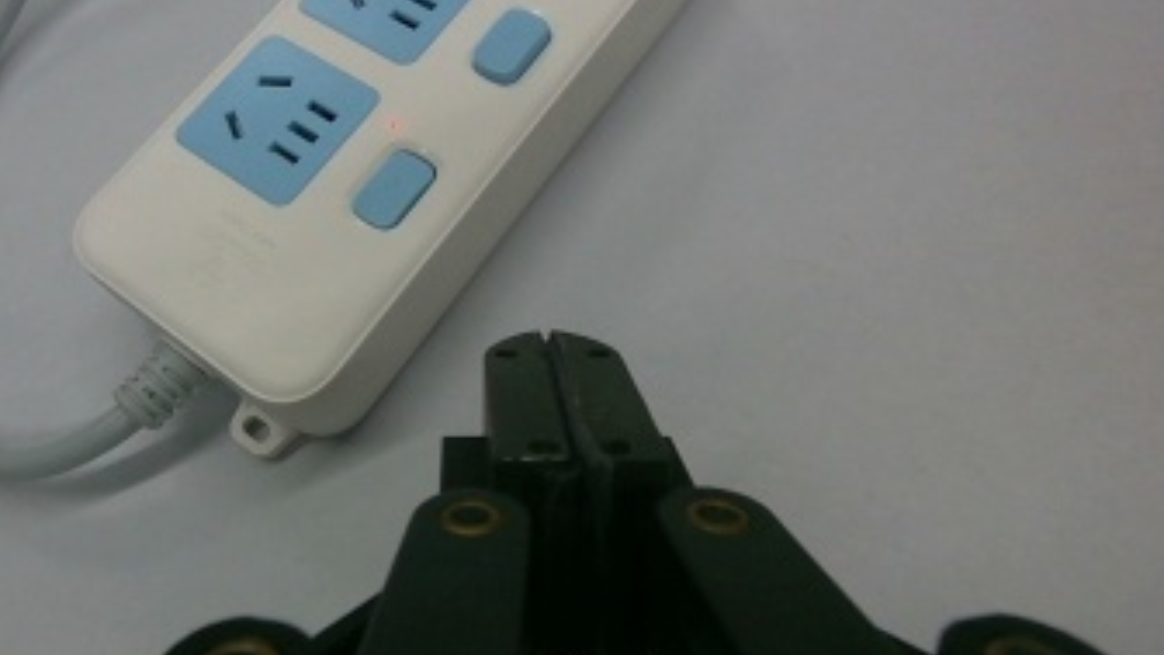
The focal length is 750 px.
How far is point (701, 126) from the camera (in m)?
0.188
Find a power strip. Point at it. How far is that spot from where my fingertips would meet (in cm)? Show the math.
Where the fingertips would meet: at (549, 393), depth ≈ 11.4 cm
Power strip: at (292, 230), depth ≈ 15.4 cm
Forward = object depth - fingertip depth = 15.4 - 11.4 = 4.0 cm
Right of the fingertips ≈ -4.9 cm
Down from the fingertips ≈ -3.1 cm
Distance = sqrt(forward^2 + right^2 + down^2) = sqrt(4.0^2 + (-4.9)^2 + (-3.1)^2) = 7.0 cm
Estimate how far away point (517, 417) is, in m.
0.088
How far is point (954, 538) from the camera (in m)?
0.150
